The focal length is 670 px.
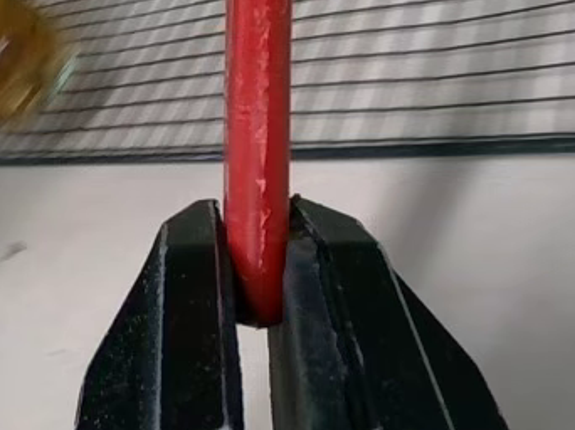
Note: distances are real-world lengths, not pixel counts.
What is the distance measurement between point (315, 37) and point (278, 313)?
0.543ft

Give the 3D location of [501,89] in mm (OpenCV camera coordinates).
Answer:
(58, -35, 189)

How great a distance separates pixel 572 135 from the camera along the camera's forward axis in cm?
17.1

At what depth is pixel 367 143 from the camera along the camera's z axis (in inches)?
7.65

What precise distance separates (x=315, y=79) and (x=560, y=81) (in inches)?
2.82

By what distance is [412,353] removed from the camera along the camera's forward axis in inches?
2.70

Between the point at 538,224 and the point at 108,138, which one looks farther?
the point at 108,138

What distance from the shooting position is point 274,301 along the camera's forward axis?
0.083m

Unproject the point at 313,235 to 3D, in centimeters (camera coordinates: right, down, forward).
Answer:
(0.3, 0.2, 8.5)

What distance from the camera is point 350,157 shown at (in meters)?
0.193

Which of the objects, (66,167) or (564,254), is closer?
(564,254)

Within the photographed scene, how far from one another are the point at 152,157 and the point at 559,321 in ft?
0.451

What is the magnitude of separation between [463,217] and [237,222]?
101 millimetres

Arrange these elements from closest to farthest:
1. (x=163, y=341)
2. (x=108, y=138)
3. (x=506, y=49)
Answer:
(x=163, y=341), (x=506, y=49), (x=108, y=138)

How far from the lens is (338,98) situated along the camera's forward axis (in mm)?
210

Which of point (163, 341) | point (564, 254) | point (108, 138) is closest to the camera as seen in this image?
point (163, 341)

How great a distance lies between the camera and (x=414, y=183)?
0.180 metres

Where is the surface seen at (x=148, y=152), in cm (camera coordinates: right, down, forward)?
(-4.9, -2.2, 23.2)

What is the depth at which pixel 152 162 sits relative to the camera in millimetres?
228

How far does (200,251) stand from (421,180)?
0.114 m

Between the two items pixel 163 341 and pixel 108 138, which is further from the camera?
pixel 108 138

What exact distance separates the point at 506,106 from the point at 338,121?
46mm

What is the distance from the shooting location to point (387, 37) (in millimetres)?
218
